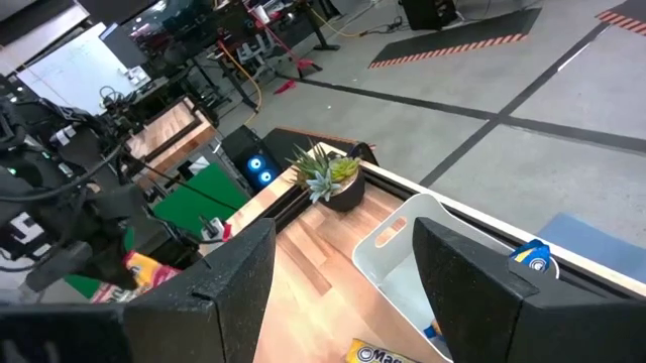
For this image, determine the depth of pixel x=602, y=30. I need it in feet. No need to be exact.
=> about 7 feet
depth of pixel x=177, y=135
I need it in feet. No need to be exact.
=> about 6 feet
Guess how far pixel x=146, y=219 is from the lens. I need it in feet. No need to be exact.
=> about 2 feet
How far do you reckon pixel x=235, y=216 is from pixel x=177, y=135, in feet? No need to be exact.
=> about 3 feet
the depth at pixel x=501, y=41, in feet? No need to be exact.
=> about 9 feet
Pixel x=322, y=193 or pixel x=235, y=216: which one is farther away from the camera?
=> pixel x=235, y=216
